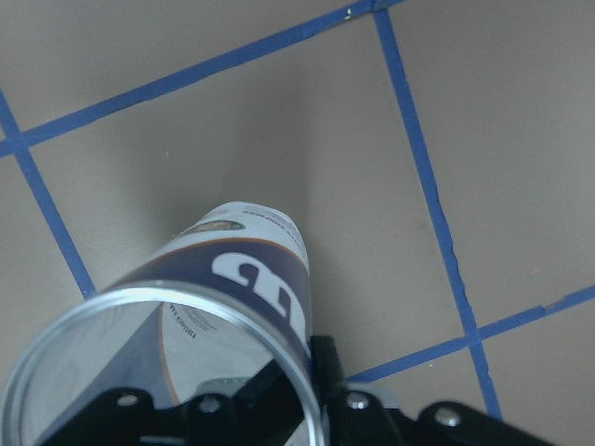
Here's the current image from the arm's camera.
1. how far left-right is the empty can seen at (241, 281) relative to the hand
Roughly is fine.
Left: 0.02 metres.
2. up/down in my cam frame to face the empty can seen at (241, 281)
Up.
